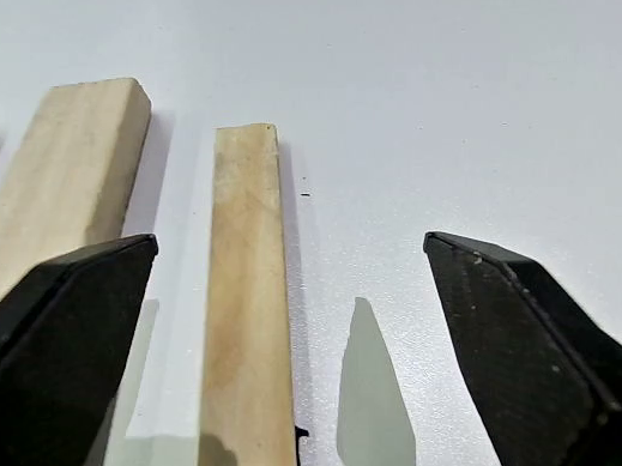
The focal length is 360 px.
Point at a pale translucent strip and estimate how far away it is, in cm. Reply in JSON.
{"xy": [372, 399], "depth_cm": 11.1}
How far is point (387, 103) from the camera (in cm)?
17.5
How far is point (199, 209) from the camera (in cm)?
14.8
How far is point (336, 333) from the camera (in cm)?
12.1
